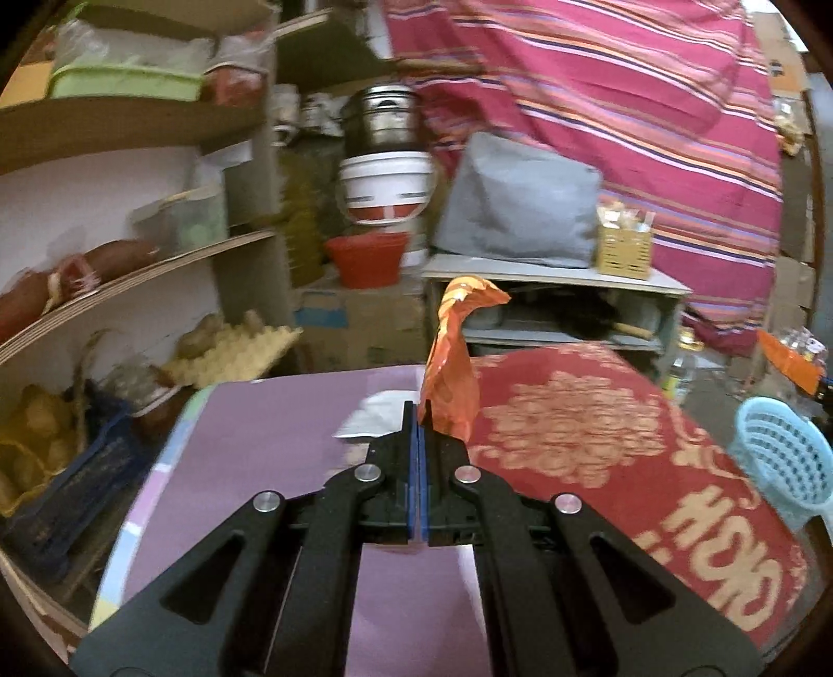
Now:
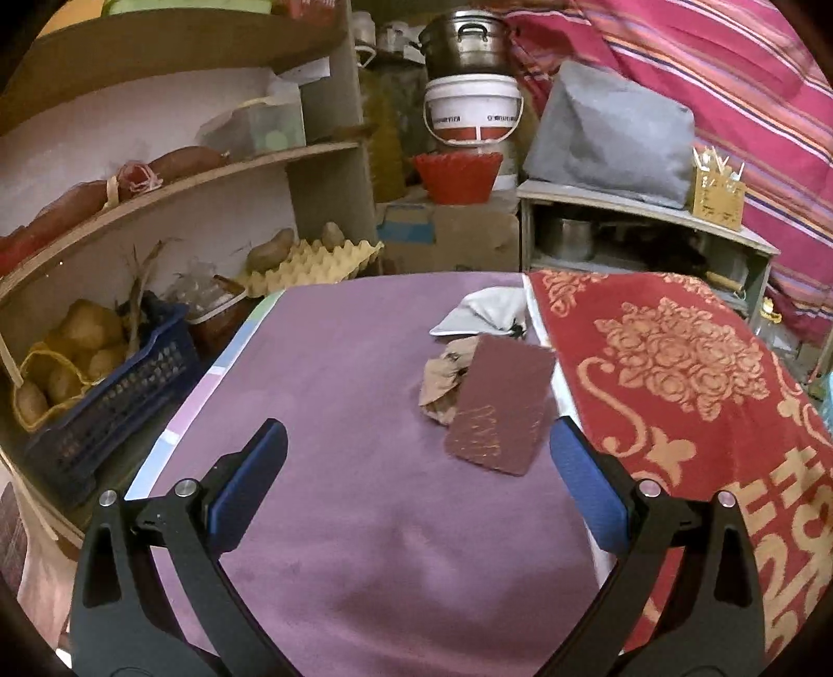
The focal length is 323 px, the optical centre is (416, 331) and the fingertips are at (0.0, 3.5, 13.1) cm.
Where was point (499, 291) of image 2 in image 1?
[392, 395]
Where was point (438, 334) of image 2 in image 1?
[341, 436]
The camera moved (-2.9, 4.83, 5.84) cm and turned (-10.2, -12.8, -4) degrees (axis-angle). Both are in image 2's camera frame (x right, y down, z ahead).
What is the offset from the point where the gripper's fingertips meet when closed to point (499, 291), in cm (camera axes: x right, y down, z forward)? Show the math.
In image 1: (392, 395)
Lens distortion: small
Without the rotation = (392, 395) rotated by (10.2, 12.8, 4) degrees = (462, 337)
Disparity in y = 337 − 291 = 46 px
Pixels from centre = 337 − 331 = 6 px
Depth = (focal length × move down − pixels from centre × move ahead) / disparity = (323 × 4.83 − 6 × 5.84) / 46 = (1560.09 − 35.04) / 46 = 1525.05 / 46 = 33.2 cm
Right of the camera ≈ 8.8 cm
Down from the camera ≈ -4.3 cm
From the fingertips = (right, down, depth) − fingertips = (8.8, -4.3, 33.2) − (0.0, 3.5, 13.1) = (8.8, -7.8, 20.1) cm
Would closing now pinch that exact spot? no
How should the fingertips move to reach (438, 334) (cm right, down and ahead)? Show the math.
In image 1: (341, 436)
Lens distortion: too large to triangulate
Depth by eye ≈ 31.2 cm
Right of the camera = (x − centre x) × depth / focal length = (438 − 416) × 31.2 / 323 = 2.1 cm
Down from the camera = (y − centre y) × depth / focal length = (334 − 331) × 31.2 / 323 = 0.3 cm
From the fingertips = (right, down, depth) − fingertips = (2.1, 0.3, 31.2) − (0.0, 3.5, 13.1) = (2.1, -3.2, 18.1) cm
Would closing now pinch that exact spot? no
